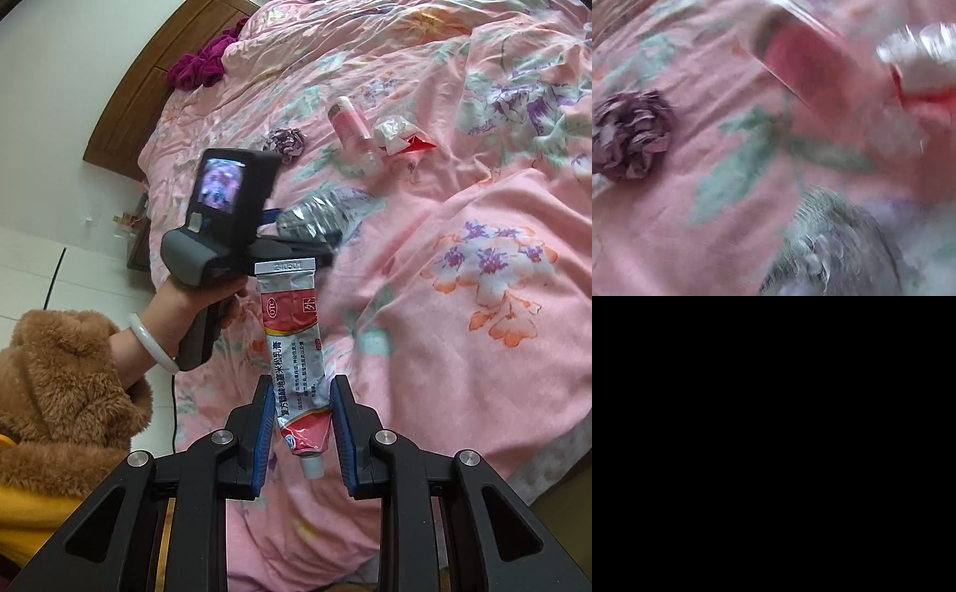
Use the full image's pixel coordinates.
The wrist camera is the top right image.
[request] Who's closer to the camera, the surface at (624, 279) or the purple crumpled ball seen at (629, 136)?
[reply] The surface at (624, 279) is nearer the lens.
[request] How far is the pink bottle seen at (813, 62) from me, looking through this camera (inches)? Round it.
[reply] Estimated at 6 in.
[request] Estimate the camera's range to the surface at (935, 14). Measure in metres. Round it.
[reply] Roughly 0.21 m from the viewpoint.
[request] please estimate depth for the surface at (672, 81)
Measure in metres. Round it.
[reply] Roughly 0.24 m.
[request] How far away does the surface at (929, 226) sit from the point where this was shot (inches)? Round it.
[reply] I'd estimate 5 in.
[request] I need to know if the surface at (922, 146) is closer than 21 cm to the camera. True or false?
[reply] true
